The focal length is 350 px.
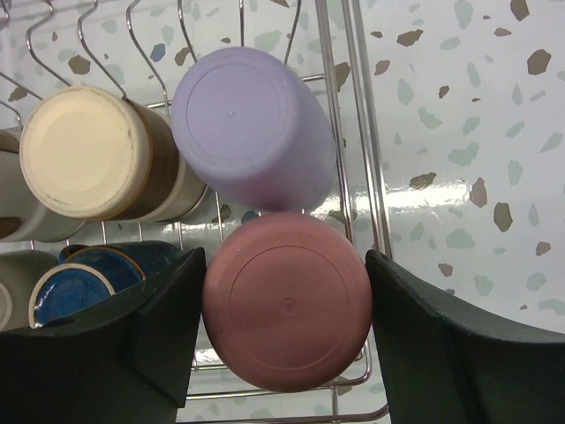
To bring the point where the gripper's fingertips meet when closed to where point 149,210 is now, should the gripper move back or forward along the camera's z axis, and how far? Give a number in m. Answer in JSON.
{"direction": "forward", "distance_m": 0.047}

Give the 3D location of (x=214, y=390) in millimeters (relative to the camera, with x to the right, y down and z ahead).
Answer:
(-58, 135, 268)

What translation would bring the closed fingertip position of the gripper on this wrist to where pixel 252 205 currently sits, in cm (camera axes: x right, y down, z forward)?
(-1.6, -2.4, 1.7)

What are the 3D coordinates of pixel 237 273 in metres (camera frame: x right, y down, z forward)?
(-0.016, 0.017, 0.108)

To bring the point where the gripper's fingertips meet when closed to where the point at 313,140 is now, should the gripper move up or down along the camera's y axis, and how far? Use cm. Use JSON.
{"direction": "up", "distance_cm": 5.0}

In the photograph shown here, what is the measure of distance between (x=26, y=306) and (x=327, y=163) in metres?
0.204

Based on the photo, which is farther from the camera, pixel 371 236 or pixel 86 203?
pixel 371 236

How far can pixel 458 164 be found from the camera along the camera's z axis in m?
0.249

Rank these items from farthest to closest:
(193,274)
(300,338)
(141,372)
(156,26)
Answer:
(156,26)
(193,274)
(300,338)
(141,372)

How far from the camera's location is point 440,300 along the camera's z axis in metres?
0.088

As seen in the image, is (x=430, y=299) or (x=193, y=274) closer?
(x=430, y=299)

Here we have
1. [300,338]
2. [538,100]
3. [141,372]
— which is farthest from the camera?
[538,100]

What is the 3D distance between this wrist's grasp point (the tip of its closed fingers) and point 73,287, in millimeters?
109

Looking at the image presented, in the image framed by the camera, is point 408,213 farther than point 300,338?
Yes

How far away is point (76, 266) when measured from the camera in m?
0.169

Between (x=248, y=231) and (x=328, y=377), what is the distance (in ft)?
0.174

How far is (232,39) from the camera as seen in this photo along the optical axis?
27.3 cm

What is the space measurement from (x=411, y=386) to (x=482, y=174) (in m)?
0.203

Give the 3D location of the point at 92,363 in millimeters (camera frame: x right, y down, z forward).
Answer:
(-38, 28, 66)

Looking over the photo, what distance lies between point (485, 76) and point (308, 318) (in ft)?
0.777

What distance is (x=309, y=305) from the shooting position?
10.7 centimetres

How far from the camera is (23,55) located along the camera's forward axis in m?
0.298

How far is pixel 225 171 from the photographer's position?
0.435 ft

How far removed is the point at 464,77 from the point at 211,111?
206 mm

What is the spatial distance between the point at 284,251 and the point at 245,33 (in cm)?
22.8

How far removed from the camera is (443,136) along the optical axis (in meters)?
0.251

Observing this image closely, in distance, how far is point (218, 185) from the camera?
140 mm
